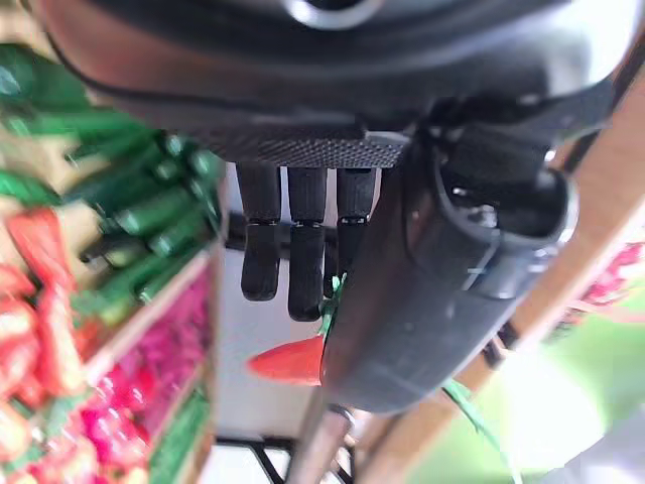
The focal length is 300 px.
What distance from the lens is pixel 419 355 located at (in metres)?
0.073

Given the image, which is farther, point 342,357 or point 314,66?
point 342,357

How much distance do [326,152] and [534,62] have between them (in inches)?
1.62

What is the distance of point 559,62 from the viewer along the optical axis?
0.131 feet

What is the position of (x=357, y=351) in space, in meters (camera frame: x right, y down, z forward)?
(0.005, 0.025, 0.081)

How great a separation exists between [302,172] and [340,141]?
77 millimetres

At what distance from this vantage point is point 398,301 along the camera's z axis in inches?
2.58

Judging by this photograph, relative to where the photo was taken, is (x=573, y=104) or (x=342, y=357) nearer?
(x=573, y=104)

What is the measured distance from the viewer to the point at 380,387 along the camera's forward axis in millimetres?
85

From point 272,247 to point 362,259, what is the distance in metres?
0.093

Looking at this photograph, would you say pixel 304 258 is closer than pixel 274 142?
No

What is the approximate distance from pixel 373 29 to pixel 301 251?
0.122 metres

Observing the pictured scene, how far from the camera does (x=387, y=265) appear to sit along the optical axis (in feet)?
0.209

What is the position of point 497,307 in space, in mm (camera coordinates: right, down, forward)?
(32, 10, 62)

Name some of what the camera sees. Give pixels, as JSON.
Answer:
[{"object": "carrot", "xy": [286, 362]}]

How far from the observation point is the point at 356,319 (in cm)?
7.7

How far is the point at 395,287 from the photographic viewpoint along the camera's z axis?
0.064m

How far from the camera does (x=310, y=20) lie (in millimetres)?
38
